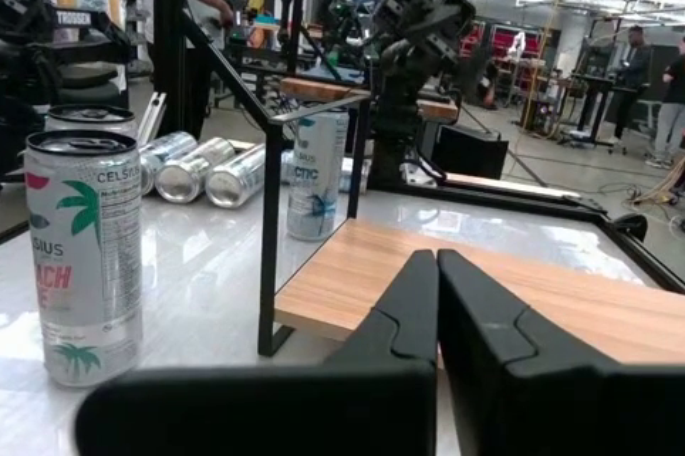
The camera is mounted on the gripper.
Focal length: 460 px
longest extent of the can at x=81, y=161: 0.16m
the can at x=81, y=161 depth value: 0.25m
